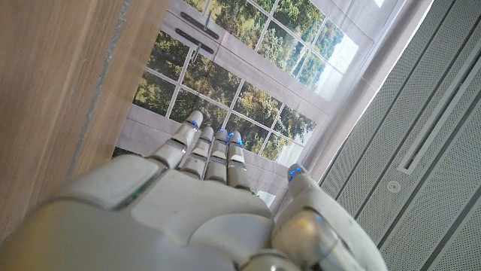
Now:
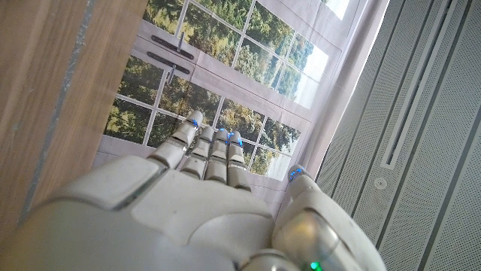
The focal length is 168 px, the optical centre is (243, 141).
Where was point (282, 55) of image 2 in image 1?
[308, 41]
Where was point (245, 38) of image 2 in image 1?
[272, 20]
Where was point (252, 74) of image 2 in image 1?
[274, 59]
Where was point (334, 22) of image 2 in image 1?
[371, 10]
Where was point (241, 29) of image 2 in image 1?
[269, 11]
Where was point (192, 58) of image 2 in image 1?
[217, 38]
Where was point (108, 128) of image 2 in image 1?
[137, 98]
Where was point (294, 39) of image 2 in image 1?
[324, 25]
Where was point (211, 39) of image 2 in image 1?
[237, 19]
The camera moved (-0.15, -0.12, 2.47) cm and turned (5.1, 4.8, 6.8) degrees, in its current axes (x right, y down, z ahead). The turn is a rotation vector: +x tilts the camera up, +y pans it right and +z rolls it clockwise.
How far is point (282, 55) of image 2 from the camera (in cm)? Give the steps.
Match in image 1: (308, 41)
Lens distortion: small, but non-square pixels can throw off triangulation
Depth by eye ≈ 66.6 cm
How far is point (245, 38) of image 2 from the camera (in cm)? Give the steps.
Match in image 1: (272, 20)
Lens distortion: small, but non-square pixels can throw off triangulation
Depth by eye ≈ 60.2 cm
